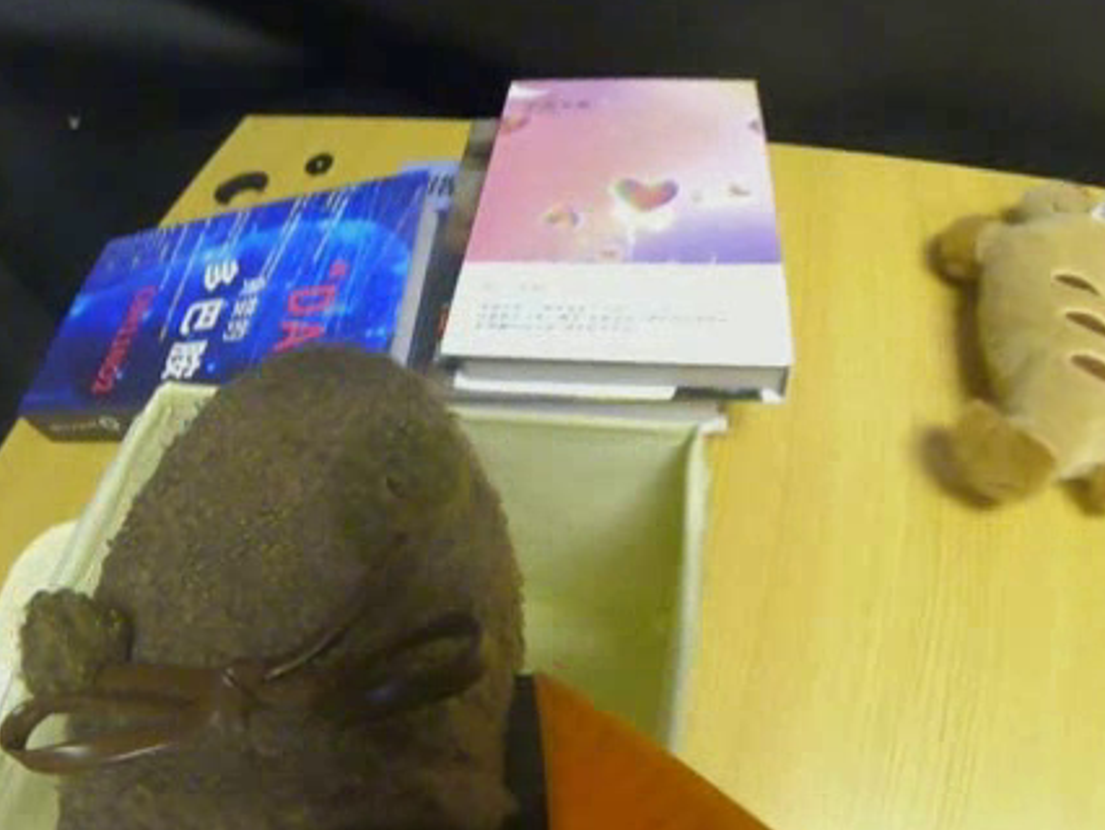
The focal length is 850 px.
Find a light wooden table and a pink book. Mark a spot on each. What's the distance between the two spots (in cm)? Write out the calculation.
Light wooden table: at (940, 680), depth ≈ 33.0 cm
Pink book: at (626, 226), depth ≈ 42.0 cm
Gap across the image ≈ 28.6 cm
Depth gap = 42.0 − 33.0 = 9.0 cm
Straight-line distance = √(gap across the image² + depth gap²) = √(28.6² + 9.0²) = 30.0 cm
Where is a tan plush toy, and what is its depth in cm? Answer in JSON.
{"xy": [1057, 343], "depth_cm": 37.1}
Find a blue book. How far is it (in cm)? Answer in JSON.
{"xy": [237, 296], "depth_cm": 49.4}
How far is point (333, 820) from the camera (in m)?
0.092
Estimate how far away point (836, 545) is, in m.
0.388
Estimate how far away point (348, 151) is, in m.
0.706
